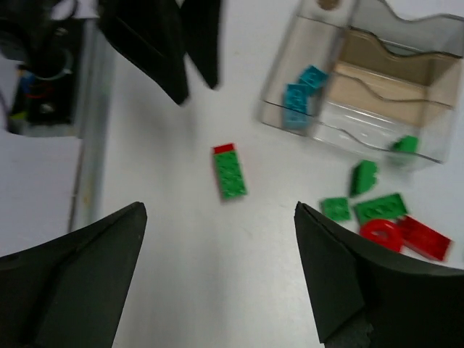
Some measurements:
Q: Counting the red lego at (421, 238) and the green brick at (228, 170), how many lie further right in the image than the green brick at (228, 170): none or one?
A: one
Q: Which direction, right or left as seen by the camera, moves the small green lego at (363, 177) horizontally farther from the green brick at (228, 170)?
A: right
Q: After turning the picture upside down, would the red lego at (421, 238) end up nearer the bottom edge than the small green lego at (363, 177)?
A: no
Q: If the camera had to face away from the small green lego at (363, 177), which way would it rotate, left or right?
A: left
